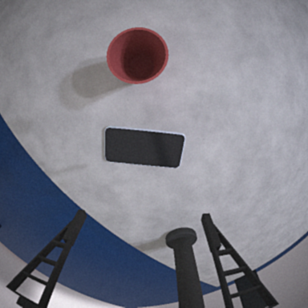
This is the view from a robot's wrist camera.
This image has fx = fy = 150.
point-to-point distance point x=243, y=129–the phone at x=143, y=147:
20.2 centimetres
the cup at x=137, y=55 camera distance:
21.6 centimetres
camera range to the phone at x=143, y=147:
27.6 centimetres
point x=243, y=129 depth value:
27.4 centimetres
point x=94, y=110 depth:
25.4 centimetres
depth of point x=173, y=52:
21.8 centimetres
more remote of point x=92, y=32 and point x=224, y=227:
point x=224, y=227
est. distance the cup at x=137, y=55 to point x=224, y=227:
47.9 centimetres
